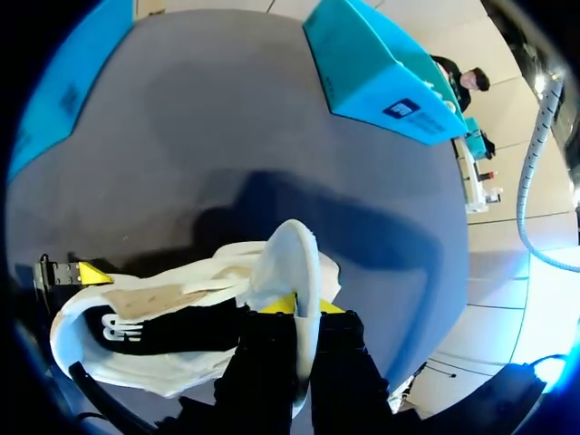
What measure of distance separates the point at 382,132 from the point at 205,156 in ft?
1.043

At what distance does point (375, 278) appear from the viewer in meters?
0.278

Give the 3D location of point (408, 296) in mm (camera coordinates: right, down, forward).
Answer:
(213, 149, 322)

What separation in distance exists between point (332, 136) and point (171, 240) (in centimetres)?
24.9

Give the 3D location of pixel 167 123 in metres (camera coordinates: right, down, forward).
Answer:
(-0.157, -0.115, 0.158)

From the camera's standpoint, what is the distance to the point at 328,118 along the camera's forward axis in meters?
0.261

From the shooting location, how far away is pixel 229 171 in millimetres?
192

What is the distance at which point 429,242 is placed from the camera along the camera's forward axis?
1.218ft

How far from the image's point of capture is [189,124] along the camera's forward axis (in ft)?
0.561

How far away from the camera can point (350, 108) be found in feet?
0.820

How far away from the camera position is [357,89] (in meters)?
0.206

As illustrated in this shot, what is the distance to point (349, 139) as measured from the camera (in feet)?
0.906

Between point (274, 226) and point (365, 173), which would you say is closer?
point (274, 226)

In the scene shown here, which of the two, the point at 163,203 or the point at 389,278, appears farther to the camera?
the point at 389,278

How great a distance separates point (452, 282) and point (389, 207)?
1.419ft

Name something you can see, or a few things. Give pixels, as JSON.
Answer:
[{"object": "tongue", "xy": [292, 263]}]

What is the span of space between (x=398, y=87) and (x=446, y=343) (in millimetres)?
2383

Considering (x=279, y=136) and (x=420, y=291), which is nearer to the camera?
(x=279, y=136)
